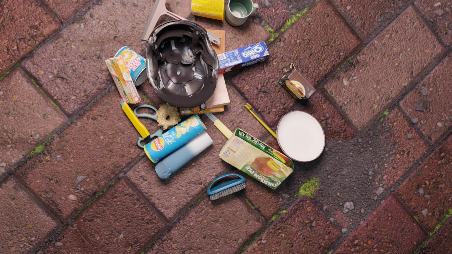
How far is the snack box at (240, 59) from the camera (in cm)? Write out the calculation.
Edge pixels: (219, 63), (267, 49)
Actual size parallel to the image plane ≈ 17.7 cm
Size in pixels = sqrt((267 - 219)^2 + (63 - 49)^2) = 50 px
Focal length ≈ 320 px
Distance = focal length * actual size / size in pixels = 320 * 17.7 / 50 = 113.3 cm
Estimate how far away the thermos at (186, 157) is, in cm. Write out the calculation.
Edge pixels: (157, 174), (208, 134)
Actual size parallel to the image plane ≈ 22.5 cm
Size in pixels = sqrt((208 - 157)^2 + (174 - 134)^2) = 65 px
Distance = focal length * actual size / size in pixels = 320 * 22.5 / 65 = 110.8 cm
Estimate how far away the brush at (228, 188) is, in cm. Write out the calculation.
Edge pixels: (206, 192), (244, 178)
Actual size parallel to the image plane ≈ 14.4 cm
Size in pixels = sqrt((244 - 206)^2 + (192 - 178)^2) = 40 px
Distance = focal length * actual size / size in pixels = 320 * 14.4 / 40 = 115.2 cm
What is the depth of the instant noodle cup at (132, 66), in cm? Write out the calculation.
Edge pixels: (122, 47), (146, 80)
Actual size parallel to the image plane ≈ 13.6 cm
Size in pixels = sqrt((146 - 122)^2 + (80 - 47)^2) = 41 px
Distance = focal length * actual size / size in pixels = 320 * 13.6 / 41 = 106.1 cm
